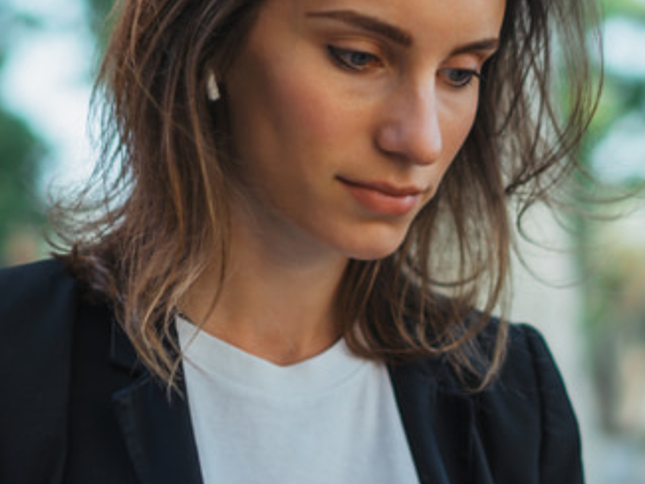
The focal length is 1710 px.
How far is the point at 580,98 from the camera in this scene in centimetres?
201

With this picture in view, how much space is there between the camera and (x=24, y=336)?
1633 millimetres

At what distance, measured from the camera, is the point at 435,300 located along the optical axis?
1.96 meters

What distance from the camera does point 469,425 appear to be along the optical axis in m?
1.83

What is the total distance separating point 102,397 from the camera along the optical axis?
1.66 m

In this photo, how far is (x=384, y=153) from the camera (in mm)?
1672

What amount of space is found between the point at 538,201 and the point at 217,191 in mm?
493

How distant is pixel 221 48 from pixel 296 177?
0.16m

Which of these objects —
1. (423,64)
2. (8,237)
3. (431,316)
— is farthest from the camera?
(8,237)

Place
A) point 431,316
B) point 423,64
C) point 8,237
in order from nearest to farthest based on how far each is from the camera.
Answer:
point 423,64 → point 431,316 → point 8,237

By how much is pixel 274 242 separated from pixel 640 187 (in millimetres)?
563

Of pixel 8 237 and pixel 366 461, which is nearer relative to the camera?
pixel 366 461

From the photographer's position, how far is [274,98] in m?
1.69

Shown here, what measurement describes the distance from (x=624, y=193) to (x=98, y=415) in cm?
80

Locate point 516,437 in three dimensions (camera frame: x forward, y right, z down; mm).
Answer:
(1838, 210, 211)

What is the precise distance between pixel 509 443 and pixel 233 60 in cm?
50

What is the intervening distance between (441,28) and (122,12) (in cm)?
41

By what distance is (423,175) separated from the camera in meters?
1.69

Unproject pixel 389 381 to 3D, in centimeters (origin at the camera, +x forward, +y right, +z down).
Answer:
(185, 7, 15)

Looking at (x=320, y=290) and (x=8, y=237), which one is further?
(x=8, y=237)

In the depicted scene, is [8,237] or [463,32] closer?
[463,32]

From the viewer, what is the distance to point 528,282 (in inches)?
264

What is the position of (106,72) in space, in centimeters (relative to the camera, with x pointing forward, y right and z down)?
(187, -23, -18)
